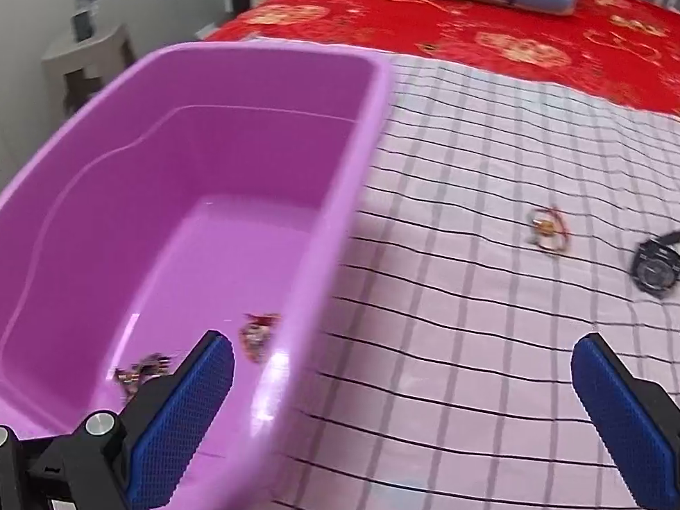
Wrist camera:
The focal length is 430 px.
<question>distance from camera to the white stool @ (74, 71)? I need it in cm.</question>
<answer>114.8 centimeters from the camera.</answer>
